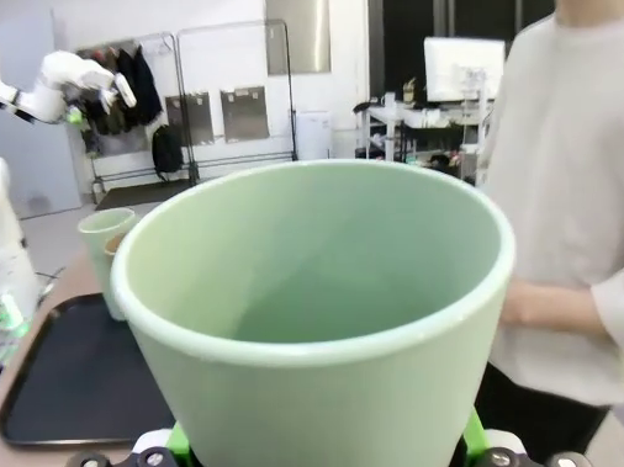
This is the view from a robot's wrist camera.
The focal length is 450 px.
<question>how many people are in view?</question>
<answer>There is one person, partly in view.</answer>
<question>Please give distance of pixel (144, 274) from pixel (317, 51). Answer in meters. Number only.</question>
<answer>4.3</answer>
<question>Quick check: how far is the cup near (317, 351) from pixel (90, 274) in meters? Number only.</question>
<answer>0.9</answer>
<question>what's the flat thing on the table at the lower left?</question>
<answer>a black tray</answer>
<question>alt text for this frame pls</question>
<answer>A wrist camera view of a gripper holding a pale green cup, with a person in a white shirt standing nearby.</answer>
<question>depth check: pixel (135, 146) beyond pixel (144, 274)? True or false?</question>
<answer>True.</answer>
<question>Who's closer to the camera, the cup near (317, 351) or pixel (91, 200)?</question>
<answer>cup near (317, 351)</answer>
